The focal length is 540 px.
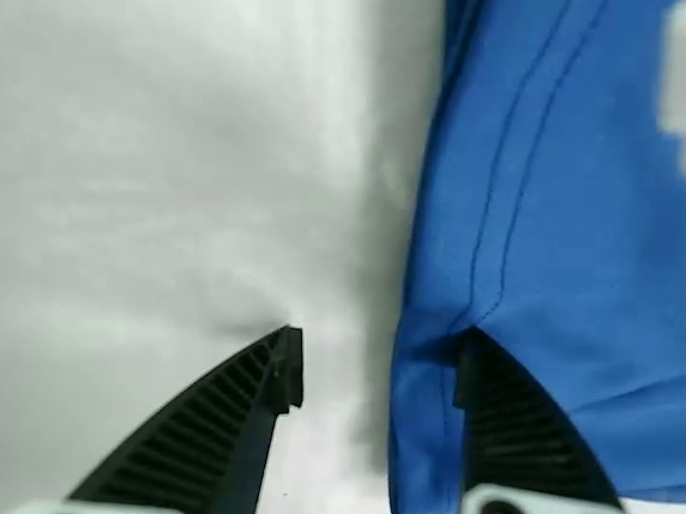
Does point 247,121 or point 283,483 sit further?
point 283,483

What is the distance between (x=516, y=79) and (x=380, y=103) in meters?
0.024

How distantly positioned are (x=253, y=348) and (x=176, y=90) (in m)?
0.053

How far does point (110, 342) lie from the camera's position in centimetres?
11.7

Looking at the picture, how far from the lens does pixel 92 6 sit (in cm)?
8.6

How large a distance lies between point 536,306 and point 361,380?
4.4 centimetres

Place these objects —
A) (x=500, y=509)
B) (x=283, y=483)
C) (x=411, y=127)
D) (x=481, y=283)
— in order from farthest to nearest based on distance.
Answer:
(x=283, y=483), (x=481, y=283), (x=411, y=127), (x=500, y=509)

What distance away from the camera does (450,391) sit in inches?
5.19

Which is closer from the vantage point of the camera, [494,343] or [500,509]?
[500,509]

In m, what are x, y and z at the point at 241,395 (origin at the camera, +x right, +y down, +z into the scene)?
(-0.019, 0.026, 0.101)

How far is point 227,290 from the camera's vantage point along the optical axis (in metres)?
0.113

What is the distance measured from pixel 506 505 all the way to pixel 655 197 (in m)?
0.070

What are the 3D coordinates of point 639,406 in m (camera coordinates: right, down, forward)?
(0.077, 0.039, 0.143)

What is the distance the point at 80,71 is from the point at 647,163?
0.342 feet

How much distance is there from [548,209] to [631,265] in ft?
0.083

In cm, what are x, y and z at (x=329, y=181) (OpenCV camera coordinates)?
(-0.3, -1.4, 10.1)

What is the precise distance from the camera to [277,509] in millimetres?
155

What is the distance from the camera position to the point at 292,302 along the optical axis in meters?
0.115

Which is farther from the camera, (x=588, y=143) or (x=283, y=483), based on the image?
(x=283, y=483)

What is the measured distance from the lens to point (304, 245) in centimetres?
10.8

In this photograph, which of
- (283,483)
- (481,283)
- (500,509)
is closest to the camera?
(500,509)

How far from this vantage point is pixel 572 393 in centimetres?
13.7

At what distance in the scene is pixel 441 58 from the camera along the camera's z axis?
0.312 feet
